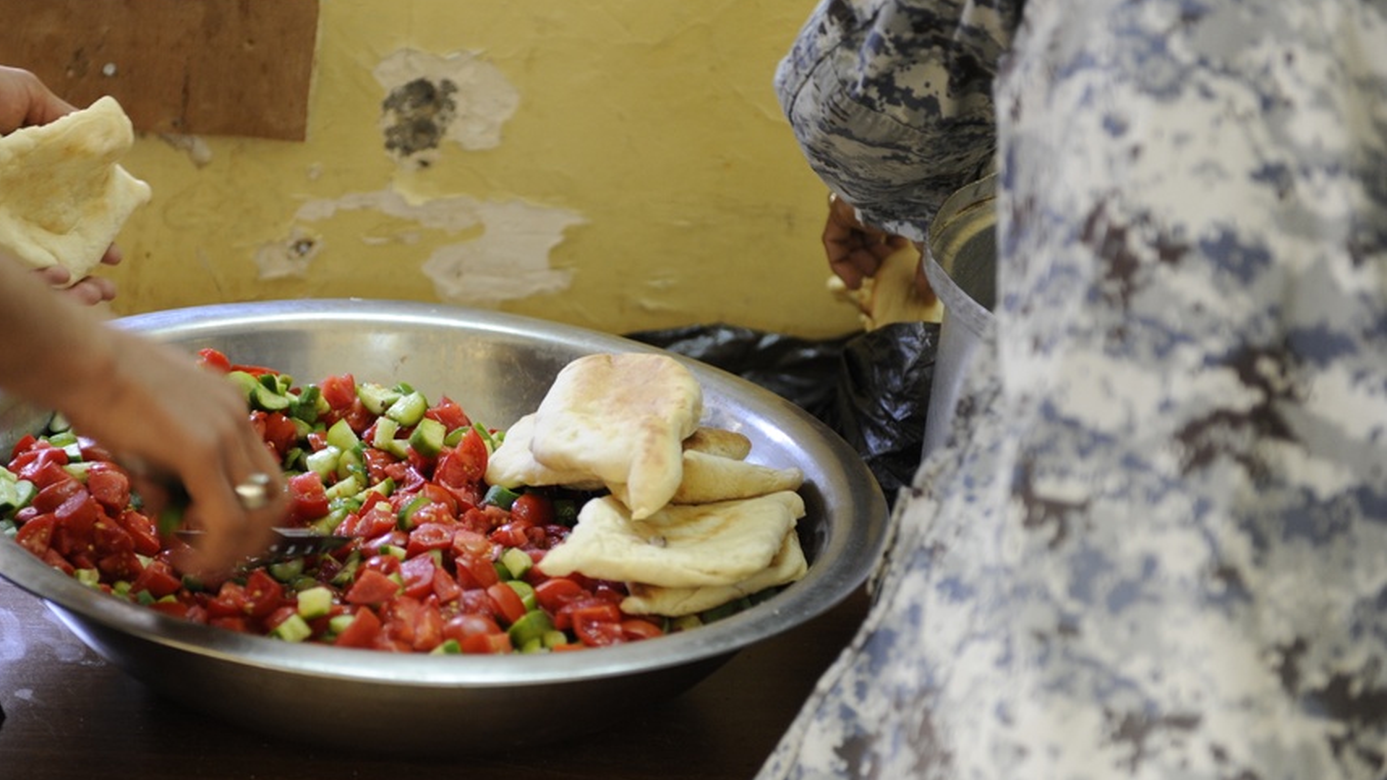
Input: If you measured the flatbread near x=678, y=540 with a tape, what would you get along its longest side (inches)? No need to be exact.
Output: ~6 inches
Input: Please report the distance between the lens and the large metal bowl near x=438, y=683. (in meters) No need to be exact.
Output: ~1.32 meters
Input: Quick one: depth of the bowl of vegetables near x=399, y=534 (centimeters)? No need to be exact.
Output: ~154 centimeters
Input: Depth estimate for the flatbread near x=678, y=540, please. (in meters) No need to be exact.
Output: ~1.50 meters
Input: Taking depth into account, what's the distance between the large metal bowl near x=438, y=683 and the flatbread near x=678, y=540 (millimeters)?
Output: ~244 millimeters
